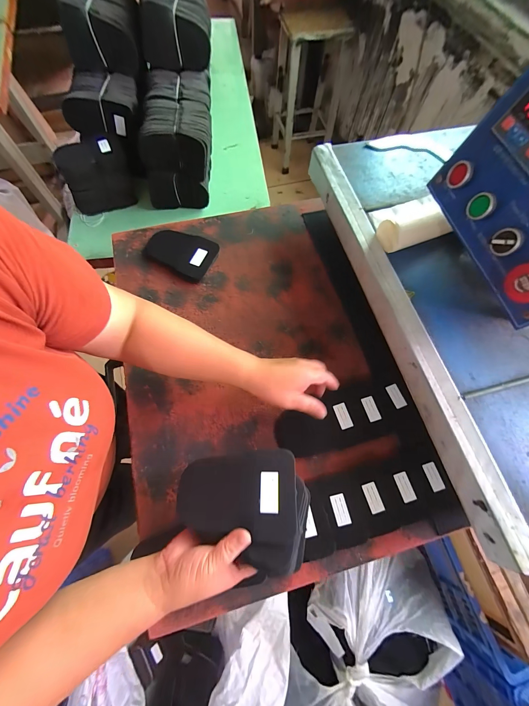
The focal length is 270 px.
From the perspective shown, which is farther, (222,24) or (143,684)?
(222,24)

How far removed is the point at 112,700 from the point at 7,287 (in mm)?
1040

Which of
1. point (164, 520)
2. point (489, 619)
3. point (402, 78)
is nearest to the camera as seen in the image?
point (164, 520)

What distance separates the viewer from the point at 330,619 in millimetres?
729

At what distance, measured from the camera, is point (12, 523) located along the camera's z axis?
0.205 metres

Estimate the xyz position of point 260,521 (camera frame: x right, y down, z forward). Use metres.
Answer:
(-0.005, 0.188, 0.304)

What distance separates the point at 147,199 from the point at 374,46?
1.532m

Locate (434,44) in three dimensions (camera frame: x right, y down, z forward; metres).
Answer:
(0.646, -1.171, 1.031)

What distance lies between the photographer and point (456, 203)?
1.150 ft

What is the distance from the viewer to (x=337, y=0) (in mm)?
1191

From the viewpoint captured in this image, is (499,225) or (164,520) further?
(164,520)

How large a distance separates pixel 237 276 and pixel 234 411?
11.13 inches

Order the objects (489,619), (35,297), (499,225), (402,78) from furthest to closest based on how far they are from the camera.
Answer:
(402,78) > (489,619) > (499,225) > (35,297)

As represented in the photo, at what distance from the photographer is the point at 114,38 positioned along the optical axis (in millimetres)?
569

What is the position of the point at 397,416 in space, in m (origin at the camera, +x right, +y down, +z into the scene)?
(0.227, 0.109, 0.462)

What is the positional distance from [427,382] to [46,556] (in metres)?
0.453

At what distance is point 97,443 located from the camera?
27.5 centimetres

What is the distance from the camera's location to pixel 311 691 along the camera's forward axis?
687mm

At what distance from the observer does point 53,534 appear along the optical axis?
0.237 metres

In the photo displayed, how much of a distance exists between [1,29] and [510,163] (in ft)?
5.458

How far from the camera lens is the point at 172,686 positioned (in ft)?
2.730

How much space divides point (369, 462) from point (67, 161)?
86.3 centimetres

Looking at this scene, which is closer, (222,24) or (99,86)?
(99,86)
